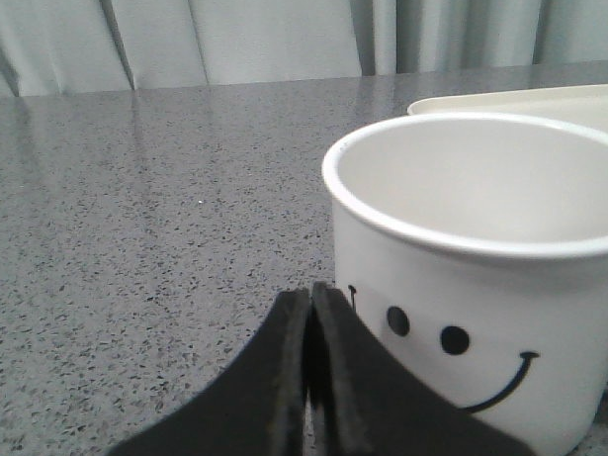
Input: Tell me if the point at (470, 92) is beyond 1000 millimetres from the camera.
Output: No.
Input: How far does the white mug at pixel (486, 281) lie from the point of view of this shot in mm? No need to be exact.
Output: Approximately 106 millimetres.
Input: How far away from the viewer does the point at (56, 239) sit in mm? No need to be exact.
Output: Approximately 286 millimetres.
Input: Roughly how far is the point at (56, 239) from the point at (210, 314) in the actual scene in mm? No need to be exact.
Output: Approximately 125 millimetres.
